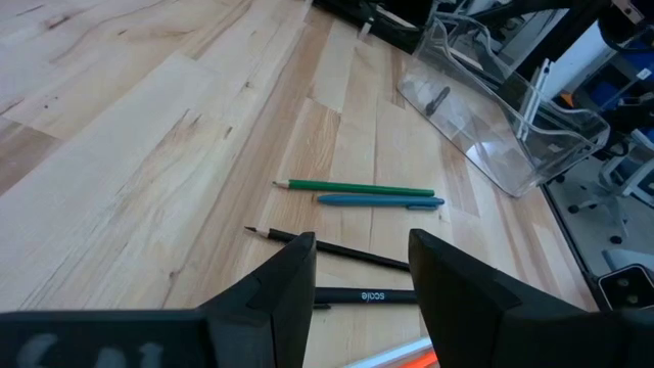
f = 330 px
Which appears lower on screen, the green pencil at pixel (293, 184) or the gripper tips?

The gripper tips.

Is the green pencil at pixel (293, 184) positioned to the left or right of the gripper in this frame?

Left.

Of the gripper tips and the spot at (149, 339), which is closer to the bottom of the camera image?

The spot at (149, 339).

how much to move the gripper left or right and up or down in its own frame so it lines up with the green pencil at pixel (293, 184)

Left by 4.0 cm and down by 3.4 cm.

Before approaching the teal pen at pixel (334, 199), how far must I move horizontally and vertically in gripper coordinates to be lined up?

Left by 0.7 cm and down by 4.9 cm.

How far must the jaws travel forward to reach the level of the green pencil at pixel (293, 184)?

15.5 cm.

